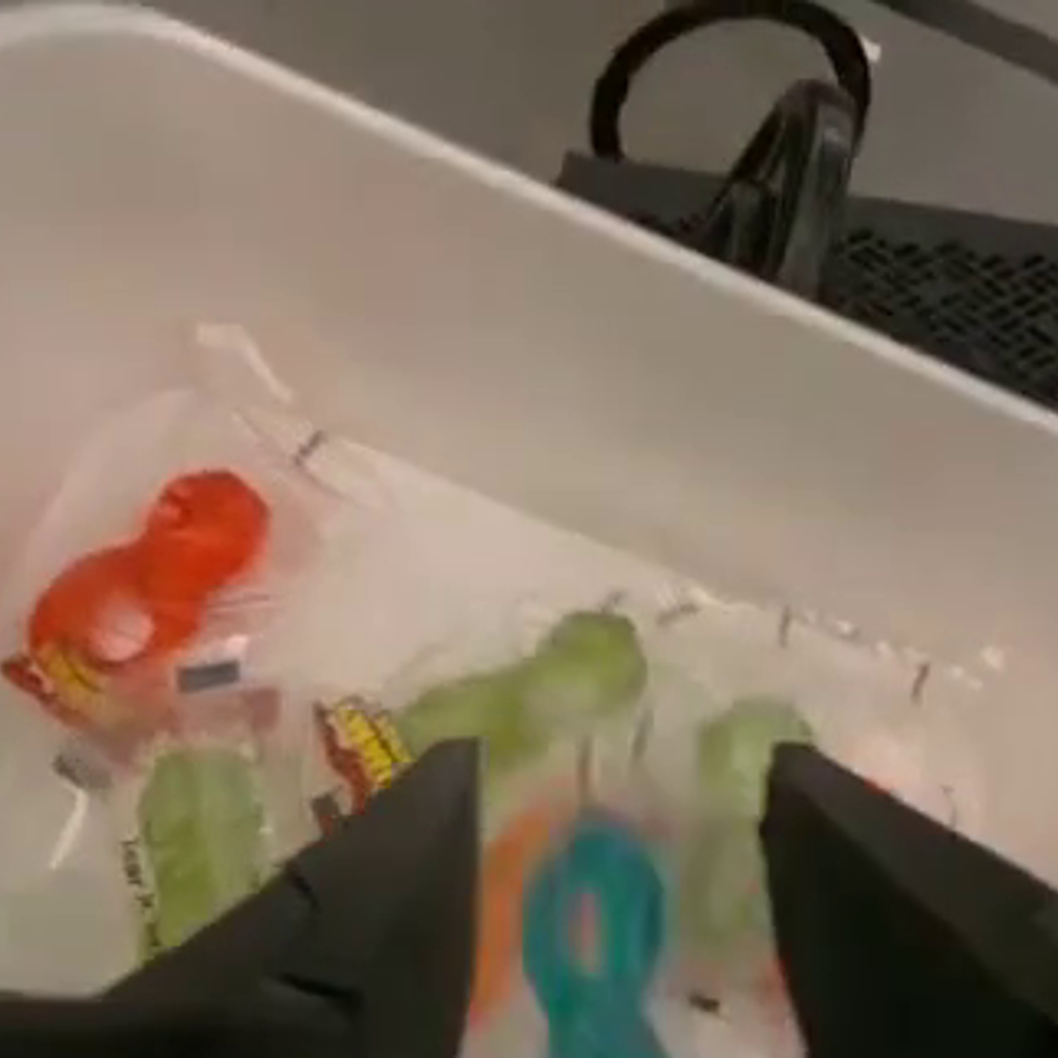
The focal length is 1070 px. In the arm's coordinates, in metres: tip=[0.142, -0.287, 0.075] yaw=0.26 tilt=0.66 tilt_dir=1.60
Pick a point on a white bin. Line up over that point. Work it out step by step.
White bin: at (96, 185)
Where the gripper would land: (542, 814)
Offset right in the image ~ -0.062 m
Offset up in the image ~ 0.070 m
Image right, in the arm's axes = (cos(yaw), sin(yaw)) = (cos(0.26), sin(0.26)) = (0.966, 0.257)
Image up, in the arm's axes = (-sin(yaw), cos(yaw)) = (-0.257, 0.966)
Move = offset right * image right + offset up * image up = -0.062 * (0.966, 0.257) + 0.070 * (-0.257, 0.966) = (-0.078, 0.052) m
New position = tip + move = (0.142, -0.287) + (-0.078, 0.052) = (0.064, -0.235) m
Length of the move = sqrt((-0.078)**2 + 0.052**2) = 0.094 m
Lined up to begin with (within 0.02 m)? 0.094 >= 0.02, so no
